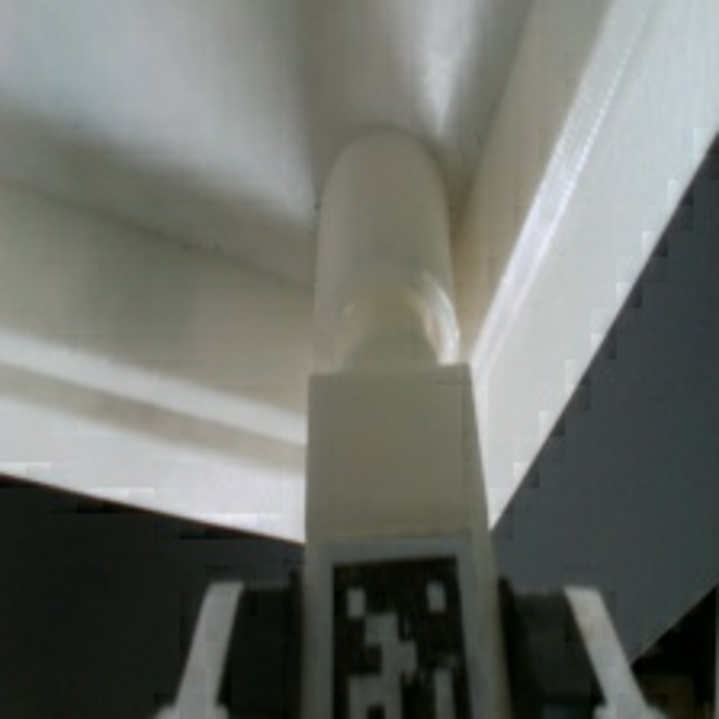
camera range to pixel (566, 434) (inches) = 7.1
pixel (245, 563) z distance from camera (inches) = 8.5
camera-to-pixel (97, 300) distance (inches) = 4.8
